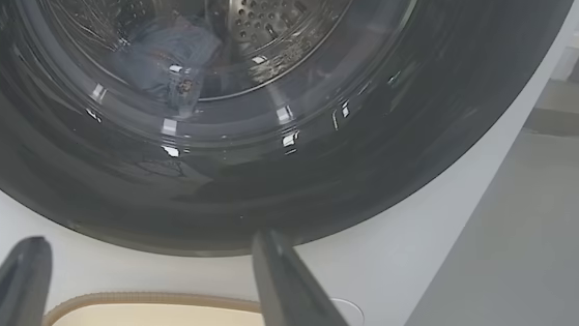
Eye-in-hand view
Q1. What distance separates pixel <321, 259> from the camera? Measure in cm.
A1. about 51.9 centimeters

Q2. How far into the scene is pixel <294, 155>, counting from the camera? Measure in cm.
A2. about 41.4 centimeters

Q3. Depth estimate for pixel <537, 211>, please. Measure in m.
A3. about 1.073 meters

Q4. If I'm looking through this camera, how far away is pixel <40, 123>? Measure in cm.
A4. about 34.7 centimeters

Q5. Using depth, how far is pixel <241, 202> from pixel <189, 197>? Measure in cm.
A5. about 4.2 centimeters

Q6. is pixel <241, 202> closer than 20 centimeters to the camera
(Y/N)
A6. N

